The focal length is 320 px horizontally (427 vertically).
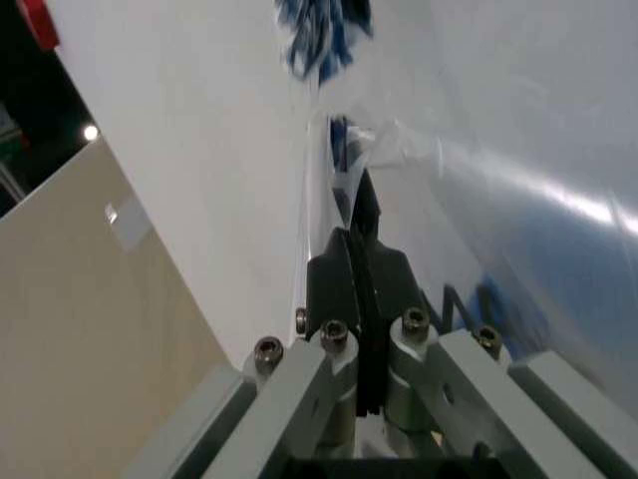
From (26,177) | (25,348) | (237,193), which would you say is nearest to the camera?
(237,193)

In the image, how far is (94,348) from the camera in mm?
1652

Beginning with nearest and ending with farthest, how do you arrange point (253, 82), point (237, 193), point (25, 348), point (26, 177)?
1. point (253, 82)
2. point (237, 193)
3. point (25, 348)
4. point (26, 177)

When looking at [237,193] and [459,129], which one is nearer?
[459,129]

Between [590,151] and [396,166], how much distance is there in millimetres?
88

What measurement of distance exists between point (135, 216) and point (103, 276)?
290 mm

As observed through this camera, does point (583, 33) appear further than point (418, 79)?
No

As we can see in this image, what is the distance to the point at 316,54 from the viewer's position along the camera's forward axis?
19.7cm

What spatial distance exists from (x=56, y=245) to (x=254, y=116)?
186.8cm

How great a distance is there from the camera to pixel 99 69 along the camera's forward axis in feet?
1.952

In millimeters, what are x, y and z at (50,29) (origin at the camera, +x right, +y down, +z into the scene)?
(-585, -349, 704)

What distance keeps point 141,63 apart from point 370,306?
0.457 m

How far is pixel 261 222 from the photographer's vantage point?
34.9cm

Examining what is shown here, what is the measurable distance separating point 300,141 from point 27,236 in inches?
78.04

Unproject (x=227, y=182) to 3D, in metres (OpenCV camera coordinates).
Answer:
(-0.102, -0.052, 0.375)

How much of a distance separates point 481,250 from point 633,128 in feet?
0.233

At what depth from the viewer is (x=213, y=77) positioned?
0.994 ft

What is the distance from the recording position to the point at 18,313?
1554 mm

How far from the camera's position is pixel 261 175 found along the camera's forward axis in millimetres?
309

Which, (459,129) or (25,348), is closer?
(459,129)

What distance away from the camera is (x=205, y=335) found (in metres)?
1.902

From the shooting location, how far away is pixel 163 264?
1.838 meters

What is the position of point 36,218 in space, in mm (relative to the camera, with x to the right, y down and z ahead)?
(-1426, -89, 1629)
